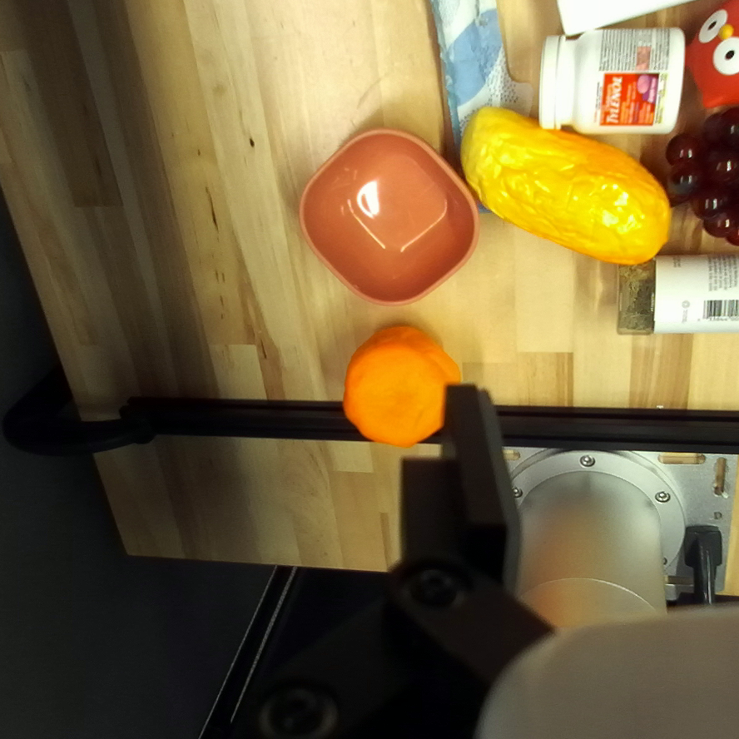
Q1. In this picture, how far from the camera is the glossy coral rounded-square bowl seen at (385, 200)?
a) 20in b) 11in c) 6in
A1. a

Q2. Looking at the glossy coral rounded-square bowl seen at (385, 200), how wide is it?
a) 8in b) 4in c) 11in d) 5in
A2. b

